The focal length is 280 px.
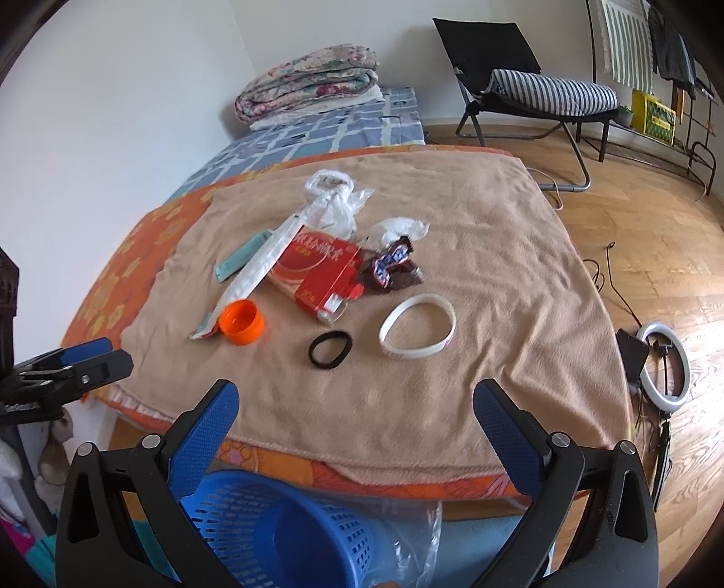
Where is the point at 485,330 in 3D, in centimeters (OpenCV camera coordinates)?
(11.8, 2.7, 23.4)

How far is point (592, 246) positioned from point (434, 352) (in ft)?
2.800

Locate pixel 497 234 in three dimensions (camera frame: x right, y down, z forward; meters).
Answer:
(0.175, -0.082, 0.308)

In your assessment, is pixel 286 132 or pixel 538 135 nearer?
pixel 286 132

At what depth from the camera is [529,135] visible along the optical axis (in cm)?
120.3

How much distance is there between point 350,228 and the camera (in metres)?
0.322

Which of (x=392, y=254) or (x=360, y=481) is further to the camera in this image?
(x=392, y=254)

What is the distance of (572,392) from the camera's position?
0.176m

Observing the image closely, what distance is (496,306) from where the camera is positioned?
24.5cm

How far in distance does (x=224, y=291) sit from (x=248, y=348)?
109 millimetres

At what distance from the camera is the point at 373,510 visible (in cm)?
38.9

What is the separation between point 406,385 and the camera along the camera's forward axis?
222 mm

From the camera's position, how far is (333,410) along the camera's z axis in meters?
0.221

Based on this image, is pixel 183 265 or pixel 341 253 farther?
pixel 183 265

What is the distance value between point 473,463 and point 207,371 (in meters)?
0.275

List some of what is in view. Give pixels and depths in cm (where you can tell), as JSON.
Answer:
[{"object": "candy wrapper", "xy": [391, 268], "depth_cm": 27.0}, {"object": "black hair tie", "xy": [330, 348]}, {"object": "black folding chair", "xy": [486, 51]}, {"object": "clear plastic bag", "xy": [416, 543]}, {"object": "parquet floor", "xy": [655, 225]}, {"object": "white band", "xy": [418, 332]}]

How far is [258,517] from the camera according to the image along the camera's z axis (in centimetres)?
35.2

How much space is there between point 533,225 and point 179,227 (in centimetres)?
71.8
